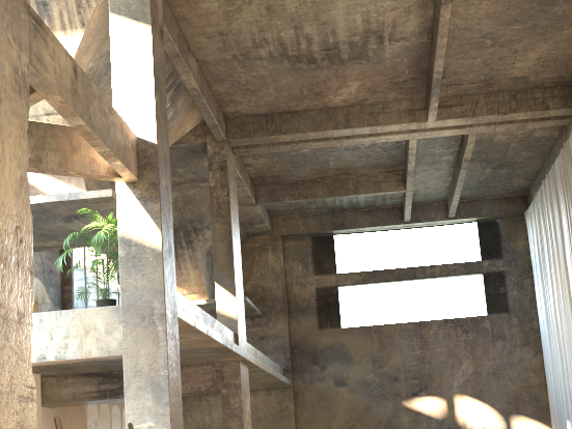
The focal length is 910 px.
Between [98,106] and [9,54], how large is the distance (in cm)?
510

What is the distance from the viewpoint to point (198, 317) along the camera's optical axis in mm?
16015

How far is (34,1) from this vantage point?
14679 millimetres

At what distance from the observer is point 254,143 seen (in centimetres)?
2113

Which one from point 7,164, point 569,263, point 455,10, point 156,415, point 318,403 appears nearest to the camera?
point 7,164

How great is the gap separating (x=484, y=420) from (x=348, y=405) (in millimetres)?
4285

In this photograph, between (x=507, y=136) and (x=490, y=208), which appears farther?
(x=490, y=208)

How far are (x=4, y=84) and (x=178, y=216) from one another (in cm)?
1932

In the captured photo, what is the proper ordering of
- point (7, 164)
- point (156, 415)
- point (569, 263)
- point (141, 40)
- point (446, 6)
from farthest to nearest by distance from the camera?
1. point (569, 263)
2. point (446, 6)
3. point (141, 40)
4. point (156, 415)
5. point (7, 164)

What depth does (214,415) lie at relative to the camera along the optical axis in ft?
93.2

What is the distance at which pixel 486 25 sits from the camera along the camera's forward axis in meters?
17.2

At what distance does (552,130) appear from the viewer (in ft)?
75.8

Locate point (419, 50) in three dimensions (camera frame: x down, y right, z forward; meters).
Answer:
(-3.22, 2.64, 18.09)

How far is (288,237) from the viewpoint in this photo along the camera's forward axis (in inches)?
1177

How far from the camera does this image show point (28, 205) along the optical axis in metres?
6.33

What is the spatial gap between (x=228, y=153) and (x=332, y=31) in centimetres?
488

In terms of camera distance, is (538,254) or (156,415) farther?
(538,254)

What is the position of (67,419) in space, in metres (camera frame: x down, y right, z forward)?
(4.86, -5.14, 21.71)

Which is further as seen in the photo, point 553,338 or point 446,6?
point 553,338

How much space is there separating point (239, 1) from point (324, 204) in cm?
1332

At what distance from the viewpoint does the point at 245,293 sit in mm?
29252

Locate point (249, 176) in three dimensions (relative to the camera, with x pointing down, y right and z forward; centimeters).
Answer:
(-102, -98, 2526)

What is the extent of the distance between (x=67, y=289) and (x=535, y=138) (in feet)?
40.8
